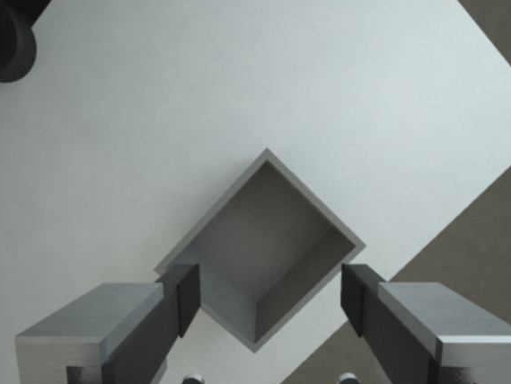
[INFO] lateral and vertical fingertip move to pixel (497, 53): right 29 centimeters, up 22 centimeters
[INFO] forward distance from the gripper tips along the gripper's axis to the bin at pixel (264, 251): 20 centimeters
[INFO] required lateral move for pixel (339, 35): right
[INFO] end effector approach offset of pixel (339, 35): 19 centimeters
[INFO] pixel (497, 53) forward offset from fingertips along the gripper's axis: 20 centimeters
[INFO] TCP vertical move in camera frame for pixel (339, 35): up
